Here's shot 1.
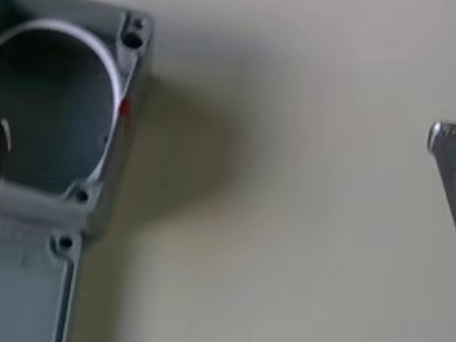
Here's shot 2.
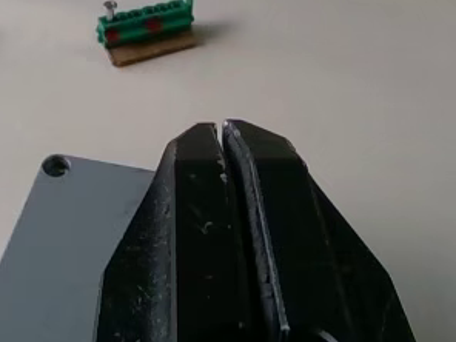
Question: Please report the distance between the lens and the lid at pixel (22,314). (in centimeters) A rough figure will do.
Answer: It's about 15 cm away.

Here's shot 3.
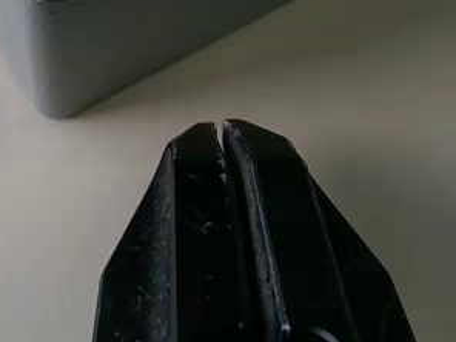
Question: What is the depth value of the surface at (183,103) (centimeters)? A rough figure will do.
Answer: That's 13 cm.

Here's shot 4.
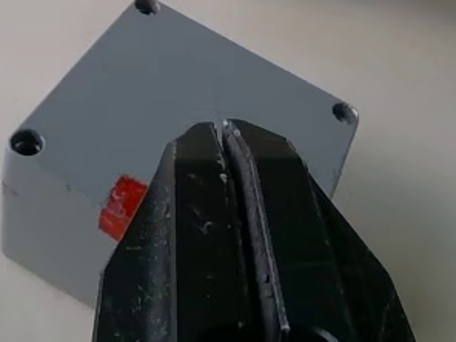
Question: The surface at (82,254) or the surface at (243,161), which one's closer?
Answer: The closer one is the surface at (243,161).

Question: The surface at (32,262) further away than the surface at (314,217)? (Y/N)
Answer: Y

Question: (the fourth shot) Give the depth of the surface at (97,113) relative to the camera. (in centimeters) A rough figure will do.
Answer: The surface at (97,113) sits about 16 cm away.

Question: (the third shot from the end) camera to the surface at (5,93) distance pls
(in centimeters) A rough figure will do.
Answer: Its depth is about 27 cm.

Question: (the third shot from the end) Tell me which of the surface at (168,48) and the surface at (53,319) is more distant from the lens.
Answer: Probably the surface at (168,48).

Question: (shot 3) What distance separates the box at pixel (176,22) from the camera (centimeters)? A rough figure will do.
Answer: The box at pixel (176,22) sits about 11 cm away.

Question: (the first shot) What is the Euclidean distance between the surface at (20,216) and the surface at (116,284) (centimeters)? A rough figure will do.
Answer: roughly 4 cm

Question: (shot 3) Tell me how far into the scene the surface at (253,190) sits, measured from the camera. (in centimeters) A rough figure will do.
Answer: Close to 7 cm.

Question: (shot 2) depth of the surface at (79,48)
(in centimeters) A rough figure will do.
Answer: I'd say 29 cm.

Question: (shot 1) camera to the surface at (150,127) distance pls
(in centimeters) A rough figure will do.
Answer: Approximately 24 cm.

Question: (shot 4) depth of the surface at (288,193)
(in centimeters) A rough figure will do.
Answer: The camera is 7 cm from the surface at (288,193).

